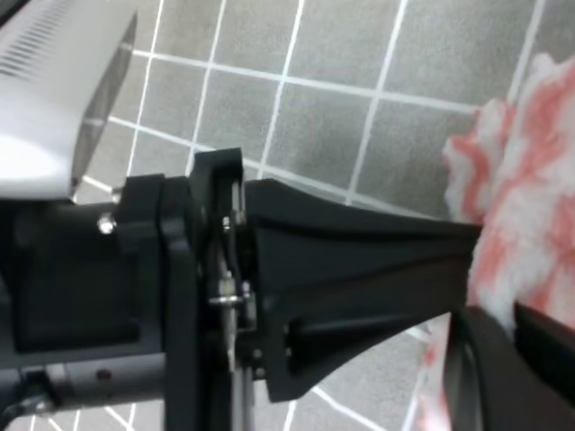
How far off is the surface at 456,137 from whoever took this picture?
7.0in.
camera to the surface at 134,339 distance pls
4.5in.
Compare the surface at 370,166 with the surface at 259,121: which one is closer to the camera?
The surface at 370,166.
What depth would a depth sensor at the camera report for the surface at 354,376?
8.0in.
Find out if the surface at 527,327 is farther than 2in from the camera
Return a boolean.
True
